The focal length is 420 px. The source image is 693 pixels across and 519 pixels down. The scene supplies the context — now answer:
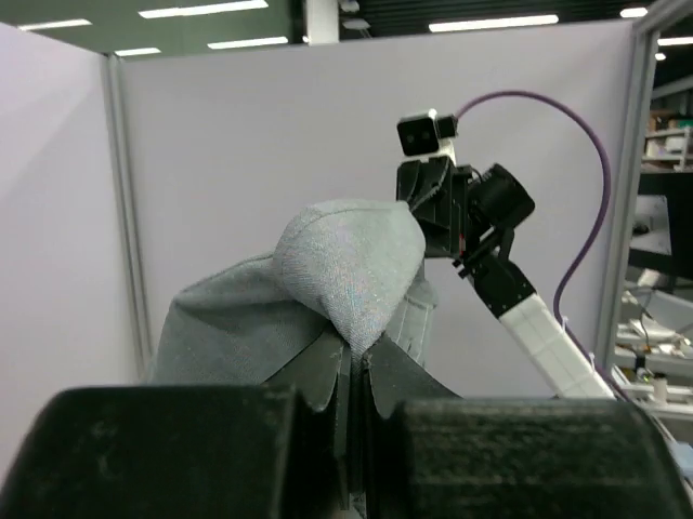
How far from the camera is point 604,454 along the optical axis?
0.031 m

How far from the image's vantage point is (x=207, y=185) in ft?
3.054

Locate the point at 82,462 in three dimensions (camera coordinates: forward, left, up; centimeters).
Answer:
(3.1, 2.0, -1.5)

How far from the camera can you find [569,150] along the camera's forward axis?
2.564ft

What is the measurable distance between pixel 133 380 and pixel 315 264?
1071 mm

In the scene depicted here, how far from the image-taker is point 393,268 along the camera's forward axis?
13.5 cm

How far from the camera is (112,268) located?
0.934 metres

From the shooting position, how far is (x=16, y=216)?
2.379 ft

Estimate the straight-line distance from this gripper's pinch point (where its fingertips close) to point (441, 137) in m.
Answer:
0.349

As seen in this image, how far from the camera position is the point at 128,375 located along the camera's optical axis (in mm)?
993

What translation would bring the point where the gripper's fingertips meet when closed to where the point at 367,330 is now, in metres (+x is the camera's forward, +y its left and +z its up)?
(-0.039, -0.003, 0.001)

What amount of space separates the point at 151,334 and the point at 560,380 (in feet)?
3.012

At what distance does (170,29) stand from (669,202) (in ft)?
11.691

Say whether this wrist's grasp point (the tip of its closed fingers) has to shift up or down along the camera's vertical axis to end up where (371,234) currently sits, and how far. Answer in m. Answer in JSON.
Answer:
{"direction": "up", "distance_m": 0.028}

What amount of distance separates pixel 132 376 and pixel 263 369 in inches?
40.52

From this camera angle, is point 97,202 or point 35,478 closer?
point 35,478

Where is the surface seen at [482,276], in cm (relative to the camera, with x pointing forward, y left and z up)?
(48.9, -15.1, -1.9)

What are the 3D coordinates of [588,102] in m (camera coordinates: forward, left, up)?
(0.758, -0.428, 0.286)

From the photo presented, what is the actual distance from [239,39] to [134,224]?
2.803m

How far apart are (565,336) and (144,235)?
898mm

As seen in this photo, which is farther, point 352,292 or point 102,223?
point 102,223

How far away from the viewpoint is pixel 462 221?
429 millimetres

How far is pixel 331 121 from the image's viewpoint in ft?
2.778

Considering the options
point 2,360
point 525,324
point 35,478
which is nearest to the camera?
point 35,478

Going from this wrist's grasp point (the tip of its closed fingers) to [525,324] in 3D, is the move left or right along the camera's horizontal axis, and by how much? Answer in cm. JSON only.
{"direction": "right", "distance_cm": 20.6}

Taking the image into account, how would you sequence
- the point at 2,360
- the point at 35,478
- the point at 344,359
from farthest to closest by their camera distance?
1. the point at 2,360
2. the point at 344,359
3. the point at 35,478

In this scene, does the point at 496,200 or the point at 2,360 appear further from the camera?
the point at 2,360
